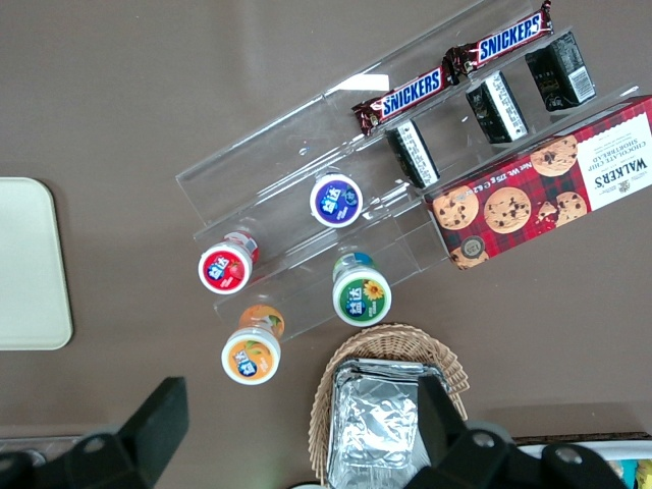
Query: Point x=277, y=475 — depth? Tell me briefly.
Result: The depth of point x=277, y=475 is 66.9 centimeters.
Query: How much farther off is point x=381, y=444 than point x=403, y=163? Answer in a sentence.
Result: Point x=381, y=444 is more remote from the camera than point x=403, y=163 by 12.8 centimeters.
Query: Give an estimate of the distance between point x=436, y=246 and point x=381, y=444. Tell me briefly.
Result: The 3D distance between point x=436, y=246 and point x=381, y=444 comes to 29.7 centimeters.
Query: What's the camera depth reading for point x=350, y=453? Tell me briefly.
Result: The camera depth at point x=350, y=453 is 58.1 centimeters.
